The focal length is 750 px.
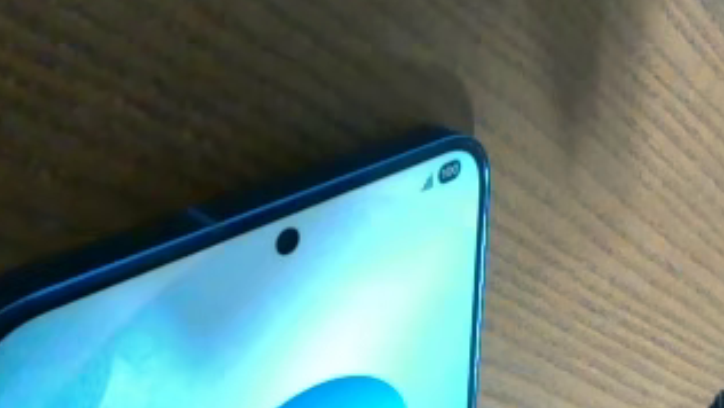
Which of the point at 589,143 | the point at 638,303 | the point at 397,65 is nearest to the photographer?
the point at 397,65

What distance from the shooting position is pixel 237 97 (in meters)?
0.096

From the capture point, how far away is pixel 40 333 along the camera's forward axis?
0.260 feet

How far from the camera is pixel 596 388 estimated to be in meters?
0.160

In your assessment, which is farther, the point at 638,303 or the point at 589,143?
the point at 638,303

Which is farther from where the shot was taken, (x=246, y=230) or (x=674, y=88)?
(x=674, y=88)

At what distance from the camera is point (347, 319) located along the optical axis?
0.104 m

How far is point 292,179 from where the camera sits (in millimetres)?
101

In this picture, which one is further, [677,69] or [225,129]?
[677,69]

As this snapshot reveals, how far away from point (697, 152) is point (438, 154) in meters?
0.071

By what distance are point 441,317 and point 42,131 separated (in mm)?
63

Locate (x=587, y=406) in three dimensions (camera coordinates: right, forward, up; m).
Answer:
(0.049, 0.161, -0.043)

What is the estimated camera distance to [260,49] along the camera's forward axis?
3.74 inches

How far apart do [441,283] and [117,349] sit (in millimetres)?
48

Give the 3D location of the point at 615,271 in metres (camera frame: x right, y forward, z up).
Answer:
(0.051, 0.149, -0.013)

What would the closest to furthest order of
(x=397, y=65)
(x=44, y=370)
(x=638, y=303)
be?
(x=44, y=370), (x=397, y=65), (x=638, y=303)

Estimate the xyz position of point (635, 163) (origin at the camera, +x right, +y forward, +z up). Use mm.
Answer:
(52, 140, 8)

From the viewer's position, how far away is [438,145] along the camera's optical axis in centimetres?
10.6

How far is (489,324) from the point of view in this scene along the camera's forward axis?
136 mm

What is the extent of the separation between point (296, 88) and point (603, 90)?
0.193 feet

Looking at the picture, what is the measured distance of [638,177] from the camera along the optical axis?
0.142 m

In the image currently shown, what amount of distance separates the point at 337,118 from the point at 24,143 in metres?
0.040

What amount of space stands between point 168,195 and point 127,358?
0.021 metres
